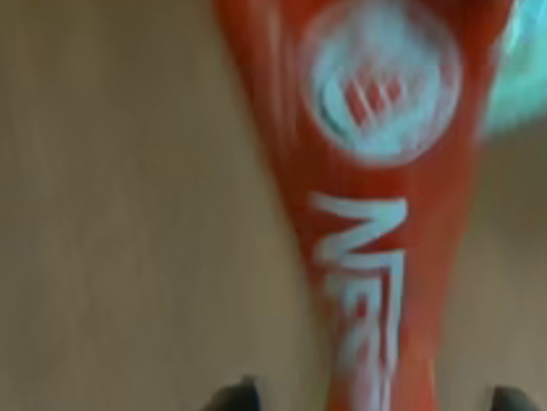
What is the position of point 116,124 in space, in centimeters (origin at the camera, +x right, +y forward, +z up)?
(-3.7, 20.8, 2.0)

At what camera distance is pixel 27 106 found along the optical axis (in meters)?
0.213

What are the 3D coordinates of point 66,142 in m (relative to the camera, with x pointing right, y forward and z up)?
(-0.049, 0.211, 0.016)

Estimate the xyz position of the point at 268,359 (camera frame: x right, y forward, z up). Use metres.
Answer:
(0.000, 0.201, -0.035)

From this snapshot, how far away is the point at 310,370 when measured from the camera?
7.81 inches

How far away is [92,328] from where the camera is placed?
0.210 m

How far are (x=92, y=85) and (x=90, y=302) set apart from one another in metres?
0.052

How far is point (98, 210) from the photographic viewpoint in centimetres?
20.9

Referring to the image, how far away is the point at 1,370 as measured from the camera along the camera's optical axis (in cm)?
21.6

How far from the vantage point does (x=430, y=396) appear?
18.8 cm

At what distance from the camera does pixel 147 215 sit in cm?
20.7

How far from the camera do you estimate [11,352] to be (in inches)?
8.48

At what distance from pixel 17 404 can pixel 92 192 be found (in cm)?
5.3

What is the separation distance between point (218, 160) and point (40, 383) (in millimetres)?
68

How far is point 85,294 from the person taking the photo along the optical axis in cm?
21.1
